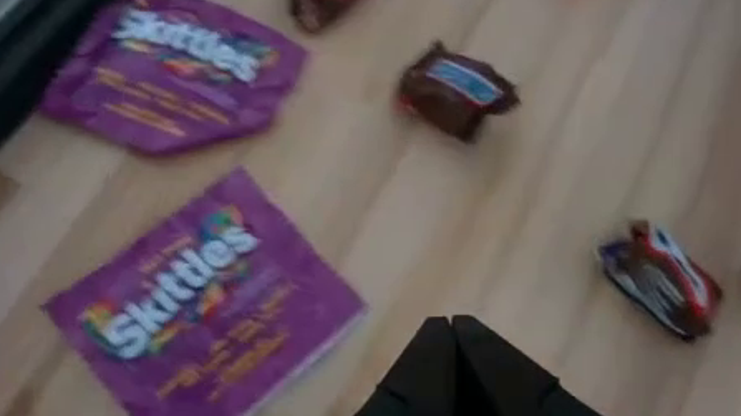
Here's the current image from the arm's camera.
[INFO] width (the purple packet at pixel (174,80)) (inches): 3.1
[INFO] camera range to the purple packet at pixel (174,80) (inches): 8.0
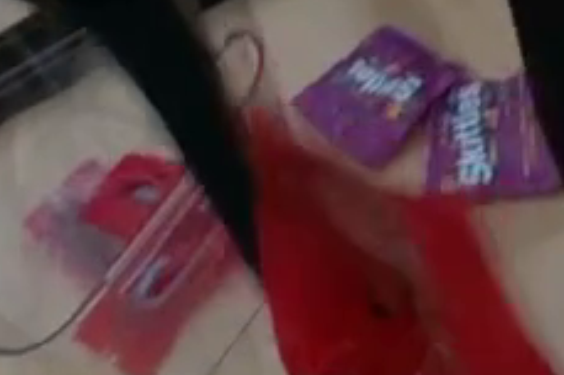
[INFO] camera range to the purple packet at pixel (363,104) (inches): 16.6
